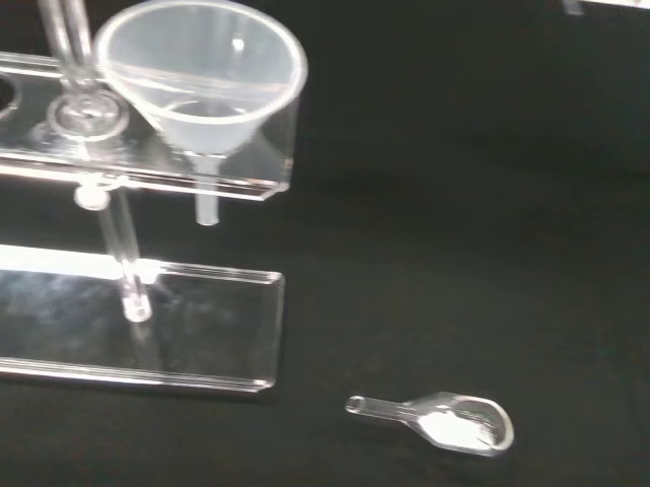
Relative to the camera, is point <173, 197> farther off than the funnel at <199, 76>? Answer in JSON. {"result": true}
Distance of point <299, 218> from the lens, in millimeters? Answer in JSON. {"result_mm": 527}
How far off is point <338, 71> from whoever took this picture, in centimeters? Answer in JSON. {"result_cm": 66.7}
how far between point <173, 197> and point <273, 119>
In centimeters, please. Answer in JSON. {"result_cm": 23.7}
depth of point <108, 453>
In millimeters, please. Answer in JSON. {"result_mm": 385}
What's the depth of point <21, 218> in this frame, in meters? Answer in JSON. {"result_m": 0.493}
